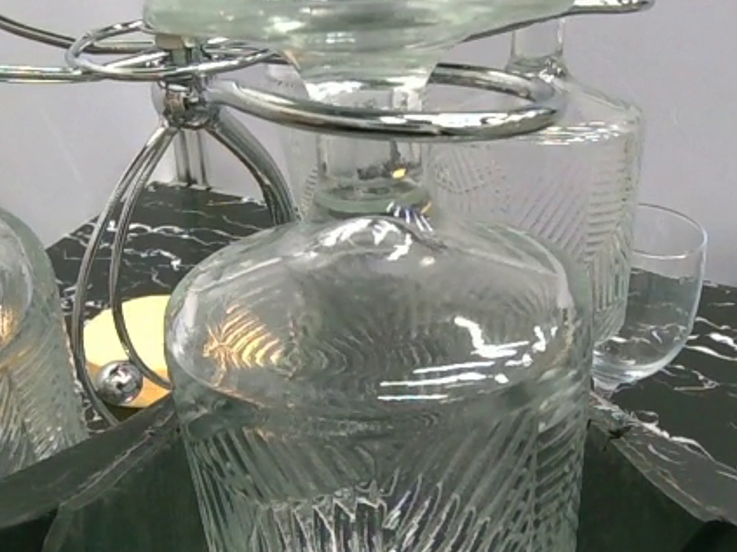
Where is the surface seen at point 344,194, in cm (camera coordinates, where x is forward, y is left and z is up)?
(10.2, 0.4, 1.2)

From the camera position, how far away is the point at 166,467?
0.107 m

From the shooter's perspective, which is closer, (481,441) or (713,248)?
(481,441)

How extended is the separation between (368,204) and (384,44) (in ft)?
0.079

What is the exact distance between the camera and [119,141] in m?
0.816

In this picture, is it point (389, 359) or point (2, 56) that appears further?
point (2, 56)

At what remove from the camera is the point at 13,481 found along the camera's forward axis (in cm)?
8.9

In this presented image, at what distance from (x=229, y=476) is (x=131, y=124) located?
0.804 metres

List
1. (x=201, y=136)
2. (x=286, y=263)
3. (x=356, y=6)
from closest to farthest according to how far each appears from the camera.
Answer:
(x=356, y=6), (x=286, y=263), (x=201, y=136)

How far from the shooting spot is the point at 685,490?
0.084m

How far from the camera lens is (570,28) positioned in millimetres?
692

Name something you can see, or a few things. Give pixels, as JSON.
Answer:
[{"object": "upright glass", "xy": [654, 293]}, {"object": "wine glass", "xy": [378, 477]}]

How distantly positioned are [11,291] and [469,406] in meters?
0.088

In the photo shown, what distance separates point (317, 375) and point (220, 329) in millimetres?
18

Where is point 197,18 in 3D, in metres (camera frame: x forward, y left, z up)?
(0.086, 0.021, 0.032)

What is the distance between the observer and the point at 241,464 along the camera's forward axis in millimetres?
97

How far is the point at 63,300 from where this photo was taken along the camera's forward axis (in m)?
0.652

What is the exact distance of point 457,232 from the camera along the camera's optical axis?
0.345 ft
